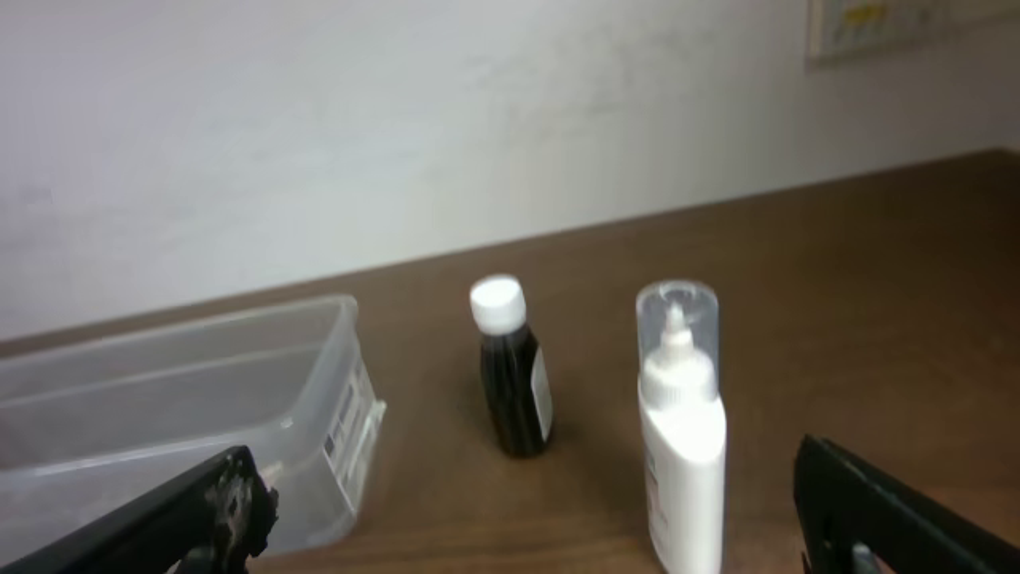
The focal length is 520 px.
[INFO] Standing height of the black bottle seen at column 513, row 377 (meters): 0.113
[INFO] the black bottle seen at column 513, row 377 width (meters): 0.037
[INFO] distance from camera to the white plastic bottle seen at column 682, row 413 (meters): 0.192
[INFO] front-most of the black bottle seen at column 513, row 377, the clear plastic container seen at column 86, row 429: black bottle
